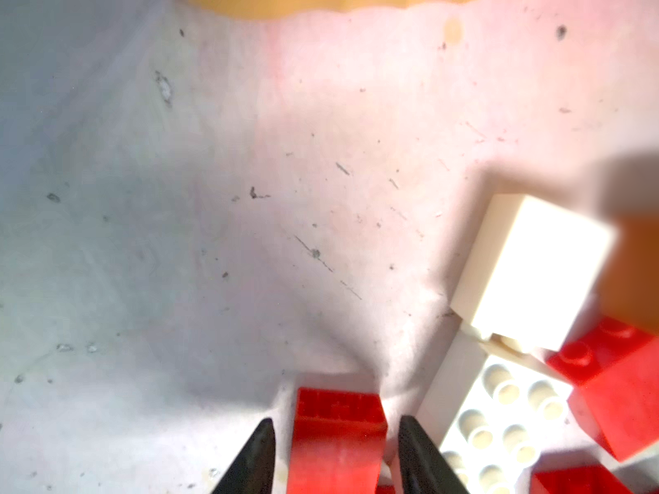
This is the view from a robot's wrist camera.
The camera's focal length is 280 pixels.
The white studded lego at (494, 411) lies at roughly 8.5 centimetres from the camera.
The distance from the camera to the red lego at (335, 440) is 8.5 centimetres.
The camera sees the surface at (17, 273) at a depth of 9.1 centimetres.
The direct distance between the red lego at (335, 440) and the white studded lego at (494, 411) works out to 5.2 centimetres.
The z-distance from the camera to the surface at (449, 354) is 9.7 centimetres.
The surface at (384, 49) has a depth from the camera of 8.1 centimetres.
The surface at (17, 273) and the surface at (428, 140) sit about 13.5 centimetres from each other.
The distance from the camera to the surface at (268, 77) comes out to 8.2 centimetres.
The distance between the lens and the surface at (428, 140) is 8.5 centimetres.
